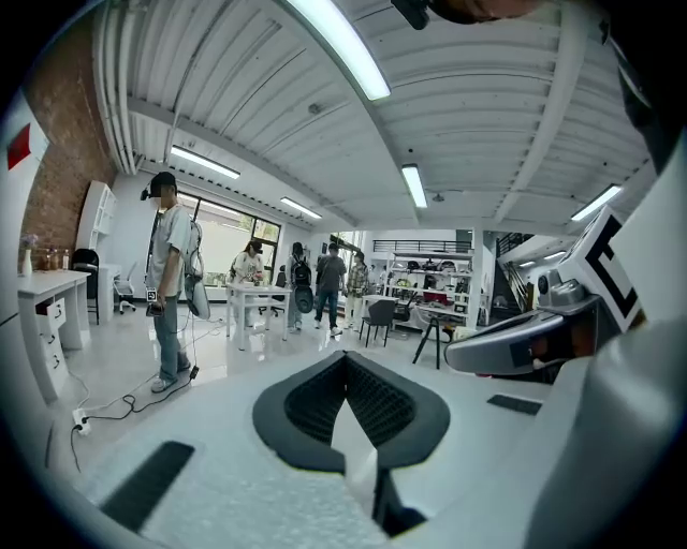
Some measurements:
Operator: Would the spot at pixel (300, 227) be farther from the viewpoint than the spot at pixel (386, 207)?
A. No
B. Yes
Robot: B
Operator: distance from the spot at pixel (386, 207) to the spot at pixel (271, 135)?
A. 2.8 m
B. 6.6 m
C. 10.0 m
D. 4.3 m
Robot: A
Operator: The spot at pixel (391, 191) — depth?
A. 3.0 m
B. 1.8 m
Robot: A
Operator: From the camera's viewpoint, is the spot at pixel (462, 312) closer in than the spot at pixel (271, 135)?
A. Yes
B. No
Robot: B
